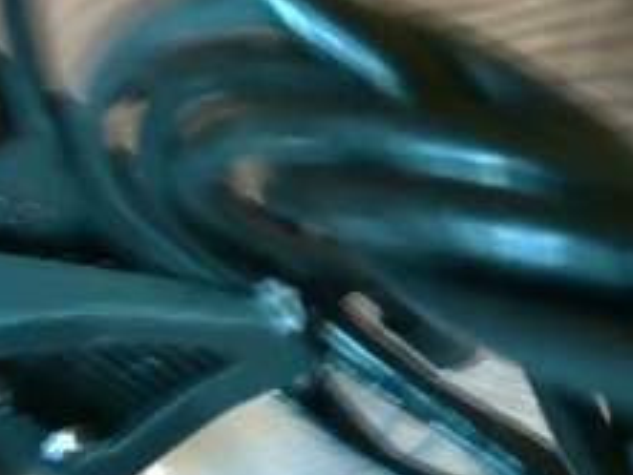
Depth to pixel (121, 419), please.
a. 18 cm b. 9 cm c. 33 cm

a. 18 cm

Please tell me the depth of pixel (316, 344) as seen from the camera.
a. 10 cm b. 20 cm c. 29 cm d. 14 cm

d. 14 cm

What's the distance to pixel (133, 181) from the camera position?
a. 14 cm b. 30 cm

a. 14 cm

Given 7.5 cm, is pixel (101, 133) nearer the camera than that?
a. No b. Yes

a. No

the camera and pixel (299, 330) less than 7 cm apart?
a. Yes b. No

b. No

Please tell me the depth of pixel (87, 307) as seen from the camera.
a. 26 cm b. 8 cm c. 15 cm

c. 15 cm

